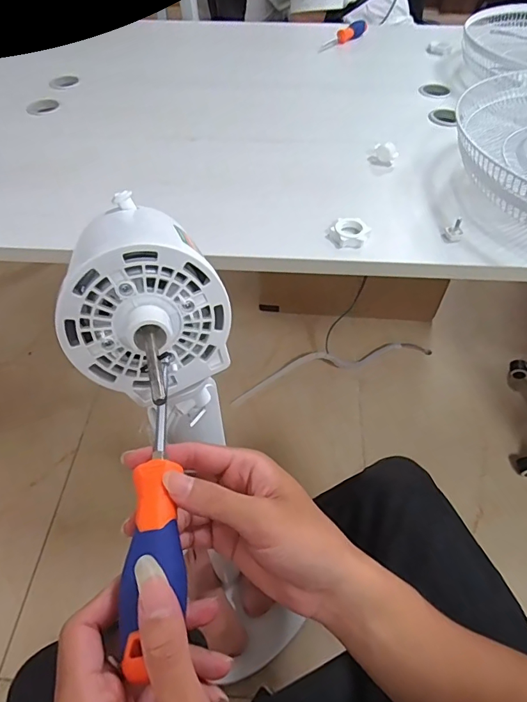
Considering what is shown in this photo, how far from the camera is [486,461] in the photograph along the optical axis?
1269 mm

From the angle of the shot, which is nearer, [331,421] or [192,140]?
[192,140]

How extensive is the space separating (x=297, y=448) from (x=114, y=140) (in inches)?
33.65

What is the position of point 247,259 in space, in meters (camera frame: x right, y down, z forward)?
(-0.022, -0.126, 0.612)

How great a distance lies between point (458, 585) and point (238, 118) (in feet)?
2.721

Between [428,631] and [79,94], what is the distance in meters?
1.089

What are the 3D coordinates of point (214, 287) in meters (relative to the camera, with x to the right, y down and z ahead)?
(-0.034, -0.045, 0.311)

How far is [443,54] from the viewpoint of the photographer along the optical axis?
1.099 metres

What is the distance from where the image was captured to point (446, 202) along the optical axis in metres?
0.700

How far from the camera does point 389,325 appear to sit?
1.648 m

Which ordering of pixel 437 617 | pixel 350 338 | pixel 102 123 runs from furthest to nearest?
pixel 350 338 > pixel 102 123 > pixel 437 617

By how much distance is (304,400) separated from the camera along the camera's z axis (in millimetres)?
1291

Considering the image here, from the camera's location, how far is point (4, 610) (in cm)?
102.3

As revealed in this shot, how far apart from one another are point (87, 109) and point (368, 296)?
3.723 feet

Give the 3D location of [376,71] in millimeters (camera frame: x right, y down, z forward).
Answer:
(267, -662, 1048)

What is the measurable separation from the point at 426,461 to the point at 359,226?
0.891 metres

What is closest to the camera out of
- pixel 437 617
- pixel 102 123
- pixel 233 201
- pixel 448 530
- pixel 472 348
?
pixel 437 617

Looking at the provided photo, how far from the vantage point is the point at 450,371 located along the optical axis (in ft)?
4.789

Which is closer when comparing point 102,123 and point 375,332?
point 102,123

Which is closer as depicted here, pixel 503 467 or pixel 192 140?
pixel 192 140

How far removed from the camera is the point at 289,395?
132.8 cm

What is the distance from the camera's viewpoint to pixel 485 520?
115.5cm

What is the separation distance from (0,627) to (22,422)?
57.6cm
